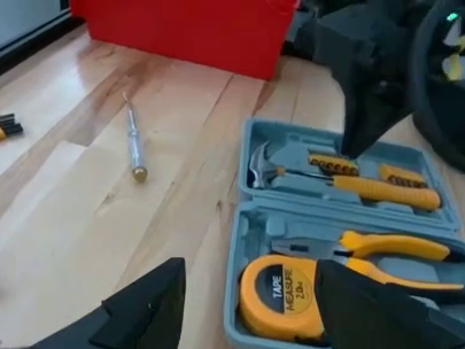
<question>Give the straight-line distance between the yellow round tape measure at (278, 303) and the tool tip. Reply in plain English.</question>
<answer>Distance is 12.7 cm.</answer>
<question>Compare the hammer at (374, 189) and the case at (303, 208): which is nearer the fingertips? Reply in plain English.</question>
<answer>closer: the case</answer>
